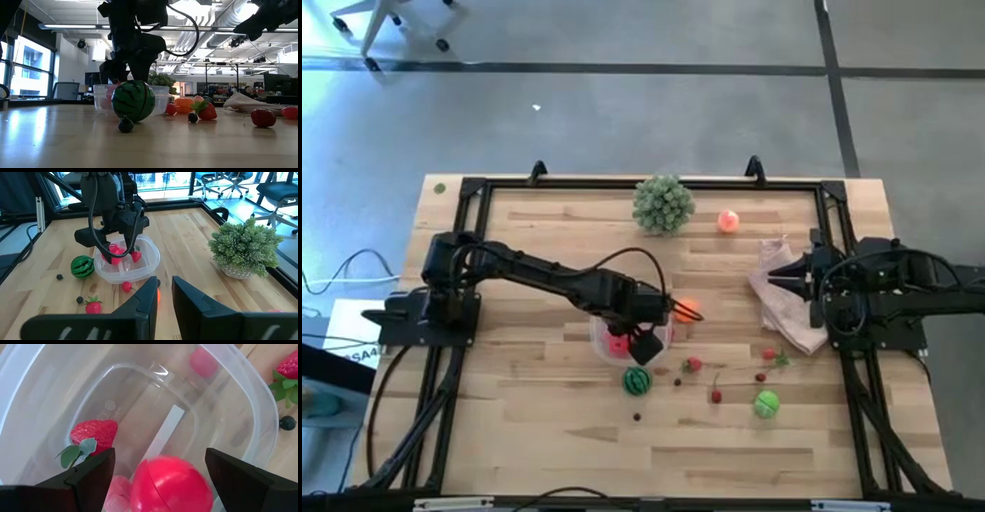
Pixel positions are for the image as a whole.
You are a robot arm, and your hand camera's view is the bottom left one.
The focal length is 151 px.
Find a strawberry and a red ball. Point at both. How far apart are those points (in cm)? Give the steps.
Strawberry: at (95, 435), depth ≈ 10.4 cm
Red ball: at (170, 483), depth ≈ 9.0 cm
Gap in the image plane ≈ 5.7 cm
Depth gap = 10.4 − 9.0 = 1.4 cm
Distance = √(gap in the image plane² + depth gap²) = √(5.7² + 1.4²) = 5.9 cm
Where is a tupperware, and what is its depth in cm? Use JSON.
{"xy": [233, 399], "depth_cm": 15.1}
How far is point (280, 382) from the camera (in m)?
0.142
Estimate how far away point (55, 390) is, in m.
0.128
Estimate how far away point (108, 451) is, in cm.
9.7
